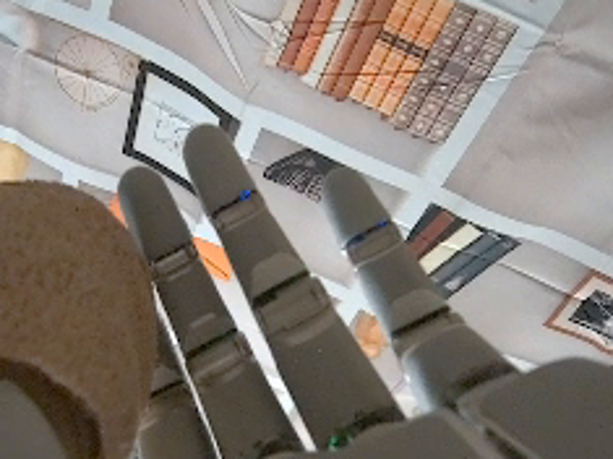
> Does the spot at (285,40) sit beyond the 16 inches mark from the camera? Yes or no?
yes
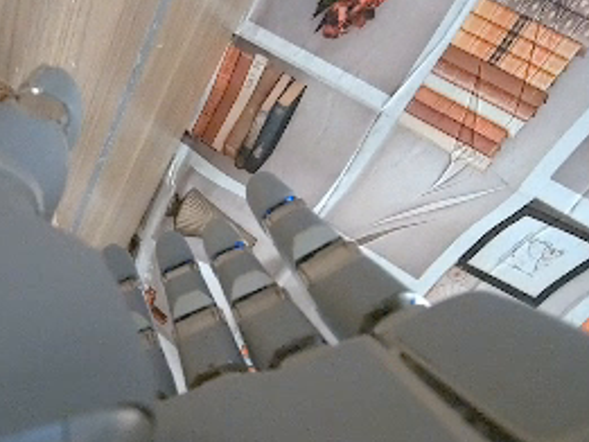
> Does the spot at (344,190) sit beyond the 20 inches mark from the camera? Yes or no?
yes
